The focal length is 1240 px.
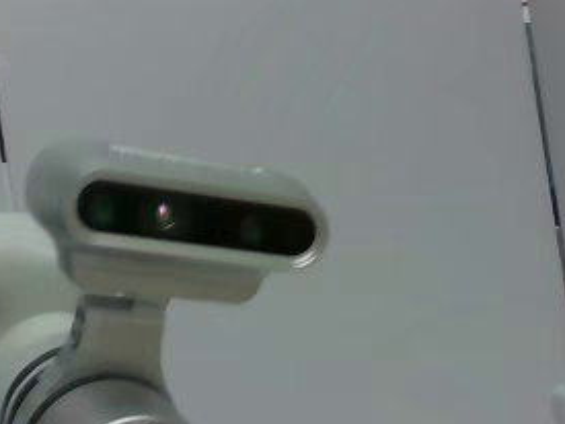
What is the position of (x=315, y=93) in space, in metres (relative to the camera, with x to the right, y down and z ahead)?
(0.024, -0.086, 0.912)

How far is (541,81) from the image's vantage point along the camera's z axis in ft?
3.144

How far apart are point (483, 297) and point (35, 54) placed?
1.224 feet

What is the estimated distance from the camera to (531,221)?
37.51 inches

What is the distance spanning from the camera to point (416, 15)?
0.938 meters

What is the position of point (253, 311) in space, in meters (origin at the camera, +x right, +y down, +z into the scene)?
(-0.021, 0.072, 0.890)

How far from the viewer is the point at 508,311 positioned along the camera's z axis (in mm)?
943

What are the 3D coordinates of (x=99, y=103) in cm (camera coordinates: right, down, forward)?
(-12.8, -7.5, 86.9)

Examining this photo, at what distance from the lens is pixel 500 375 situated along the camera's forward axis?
93.8 cm

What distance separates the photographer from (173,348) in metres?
0.873

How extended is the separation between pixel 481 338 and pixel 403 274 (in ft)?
0.257

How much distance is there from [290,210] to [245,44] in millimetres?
528

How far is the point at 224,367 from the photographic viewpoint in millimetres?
883

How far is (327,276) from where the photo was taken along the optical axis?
906 millimetres

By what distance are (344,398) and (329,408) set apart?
0.013m

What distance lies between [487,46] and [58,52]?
32.3cm

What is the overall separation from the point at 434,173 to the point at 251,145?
142 millimetres

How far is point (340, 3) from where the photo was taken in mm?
922
